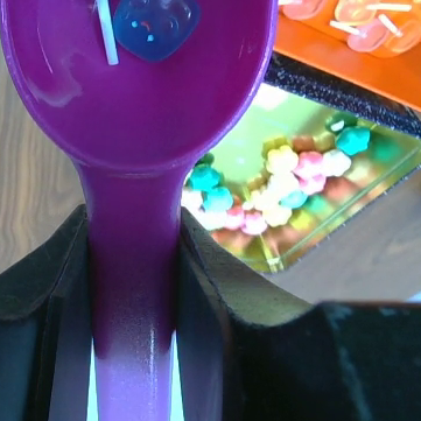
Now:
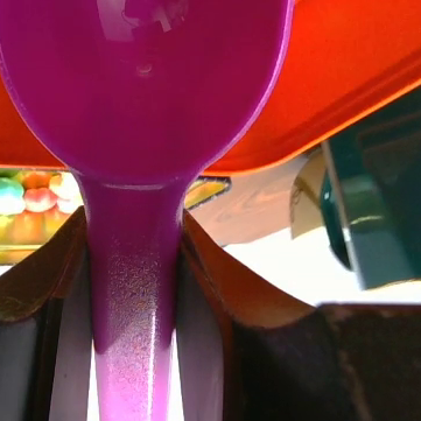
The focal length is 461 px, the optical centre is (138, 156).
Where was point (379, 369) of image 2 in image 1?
on the gripper
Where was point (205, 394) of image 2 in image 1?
on the gripper
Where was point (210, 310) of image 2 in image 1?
on the gripper
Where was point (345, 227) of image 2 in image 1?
out of view
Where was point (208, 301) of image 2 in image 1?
on the gripper
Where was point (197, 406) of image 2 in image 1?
on the gripper
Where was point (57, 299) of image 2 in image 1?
on the gripper
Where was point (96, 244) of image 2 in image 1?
on the gripper
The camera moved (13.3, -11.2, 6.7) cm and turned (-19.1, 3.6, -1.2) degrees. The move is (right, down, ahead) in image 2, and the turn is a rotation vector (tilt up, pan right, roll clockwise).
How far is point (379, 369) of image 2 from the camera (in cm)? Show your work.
Same point in image 1: it moves with the camera, so can't triangulate
Estimated depth: about 3.0 cm
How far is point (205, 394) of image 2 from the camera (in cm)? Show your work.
Same point in image 1: it moves with the camera, so can't triangulate
Estimated depth: about 7.2 cm
